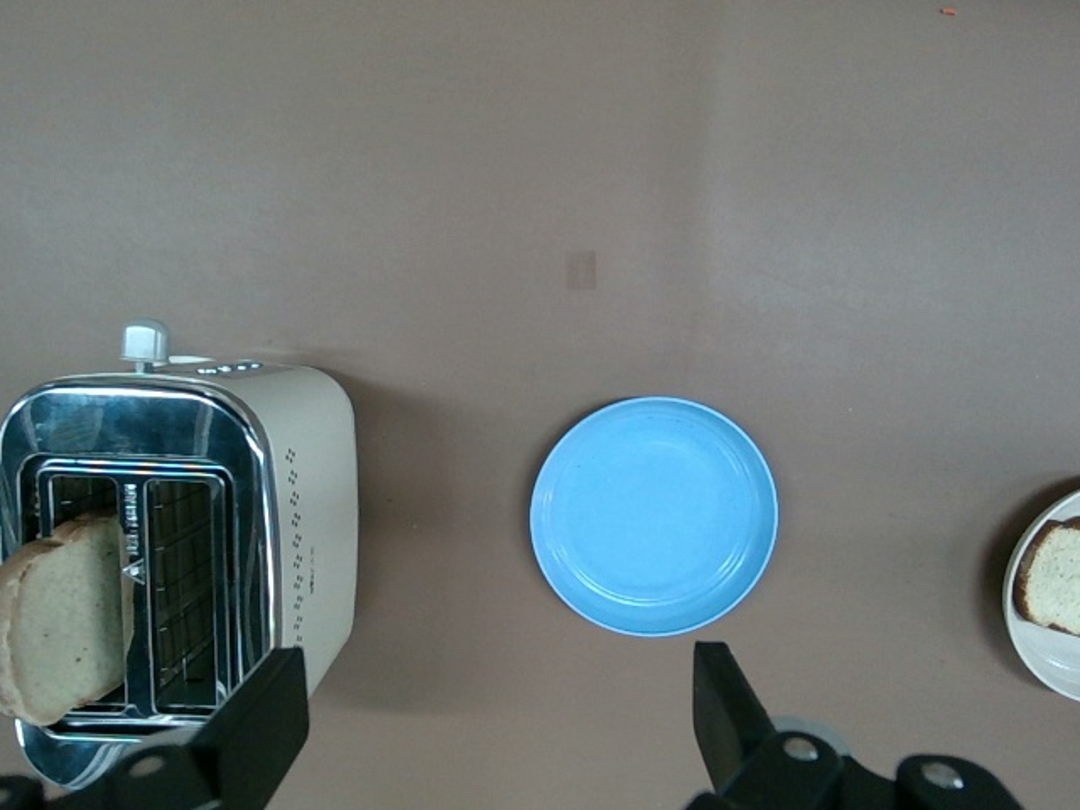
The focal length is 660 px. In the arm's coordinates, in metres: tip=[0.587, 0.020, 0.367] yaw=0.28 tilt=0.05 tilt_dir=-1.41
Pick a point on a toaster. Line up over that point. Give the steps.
Toaster: pixel (223, 463)
Going straight down, the gripper lands at: (536, 423)
Gap right in the image ≈ -0.166 m
Gap up in the image ≈ 0.009 m, ignoring height (the point only appears below the landing spot because of the viewpoint)
Image right, in the arm's axes = (cos(yaw), sin(yaw)) = (cos(0.28), sin(0.28)) = (0.961, 0.276)
Image up, in the arm's axes = (-sin(yaw), cos(yaw)) = (-0.276, 0.961)
Move = gap right · image right + gap up · image up = -0.166 · (0.961, 0.276) + 0.009 · (-0.276, 0.961) = (-0.162, -0.037) m
New position = tip + move = (0.587, 0.020) + (-0.162, -0.037) = (0.425, -0.017) m
Distance to move = √((-0.162)² + (-0.037)²) = 0.166 m
Lined up to begin with (within 0.02 m)? 0.166 ≥ 0.02, so no
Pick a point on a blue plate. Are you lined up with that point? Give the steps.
Blue plate: pixel (653, 518)
Going straight down, the gripper lands at: (536, 423)
Gap right in the image ≈ 0.096 m
Gap up in the image ≈ -0.081 m
Image right, in the arm's axes = (cos(yaw), sin(yaw)) = (cos(0.28), sin(0.28)) = (0.961, 0.276)
Image up, in the arm's axes = (-sin(yaw), cos(yaw)) = (-0.276, 0.961)
Move = gap right · image right + gap up · image up = 0.096 · (0.961, 0.276) + (-0.081) · (-0.276, 0.961) = (0.115, -0.051) m
New position = tip + move = (0.587, 0.020) + (0.115, -0.051) = (0.702, -0.031) m
Distance to move = √(0.115² + (-0.051)²) = 0.126 m
Lined up (within 0.02 m)? 0.126 ≥ 0.02, so no
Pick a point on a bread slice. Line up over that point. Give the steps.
Bread slice: pixel (64, 591)
Going straight down, the gripper lands at: (536, 423)
Gap right in the image ≈ -0.250 m
Gap up in the image ≈ -0.056 m
Image right, in the arm's axes = (cos(yaw), sin(yaw)) = (cos(0.28), sin(0.28)) = (0.961, 0.276)
Image up, in the arm's axes = (-sin(yaw), cos(yaw)) = (-0.276, 0.961)
Move = gap right · image right + gap up · image up = -0.250 · (0.961, 0.276) + (-0.056) · (-0.276, 0.961) = (-0.225, -0.123) m
New position = tip + move = (0.587, 0.020) + (-0.225, -0.123) = (0.362, -0.103) m
Distance to move = √((-0.225)² + (-0.123)²) = 0.256 m
Lined up to begin with (within 0.02 m)? 0.256 ≥ 0.02, so no
